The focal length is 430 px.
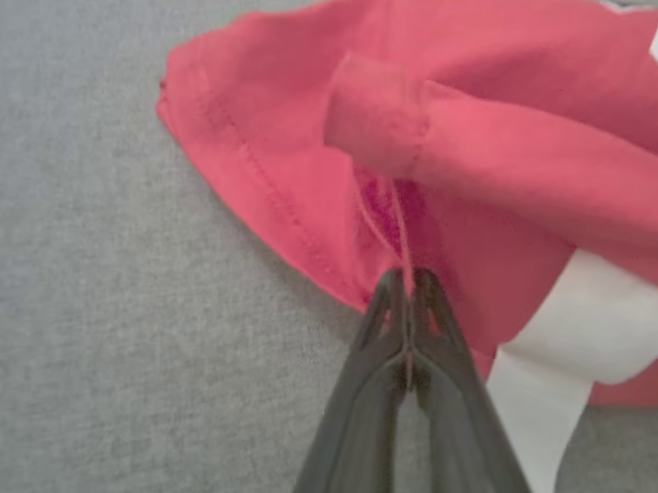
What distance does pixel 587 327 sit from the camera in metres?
0.082

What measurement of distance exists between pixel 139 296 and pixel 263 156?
55 mm

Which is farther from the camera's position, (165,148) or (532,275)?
(165,148)

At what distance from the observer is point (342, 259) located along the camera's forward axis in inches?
4.72

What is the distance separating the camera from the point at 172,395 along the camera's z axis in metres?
0.119

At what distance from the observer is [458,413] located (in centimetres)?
6.5

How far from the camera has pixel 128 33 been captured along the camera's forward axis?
0.203 meters

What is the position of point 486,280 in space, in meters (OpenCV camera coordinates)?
(0.037, 0.008, 0.097)

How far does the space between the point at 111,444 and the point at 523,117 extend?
0.125 m

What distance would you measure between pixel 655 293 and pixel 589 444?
53mm

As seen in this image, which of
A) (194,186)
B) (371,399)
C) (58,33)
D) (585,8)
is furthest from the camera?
(58,33)

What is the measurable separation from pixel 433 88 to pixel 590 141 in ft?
0.118

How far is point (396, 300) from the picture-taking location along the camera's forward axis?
8.9cm

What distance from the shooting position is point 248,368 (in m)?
0.121

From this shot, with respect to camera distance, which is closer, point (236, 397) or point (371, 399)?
point (371, 399)

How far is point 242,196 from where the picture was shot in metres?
0.138

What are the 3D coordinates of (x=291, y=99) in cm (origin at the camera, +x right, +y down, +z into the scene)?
(-1.2, -4.7, 14.0)

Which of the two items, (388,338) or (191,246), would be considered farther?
(191,246)

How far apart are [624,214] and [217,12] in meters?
0.205

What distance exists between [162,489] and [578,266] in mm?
110

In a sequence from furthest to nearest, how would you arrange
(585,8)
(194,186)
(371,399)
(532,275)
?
(194,186) > (585,8) > (532,275) > (371,399)

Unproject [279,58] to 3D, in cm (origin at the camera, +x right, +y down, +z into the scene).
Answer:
(-1.5, -6.0, 13.9)

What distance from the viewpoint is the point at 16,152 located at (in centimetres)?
16.5
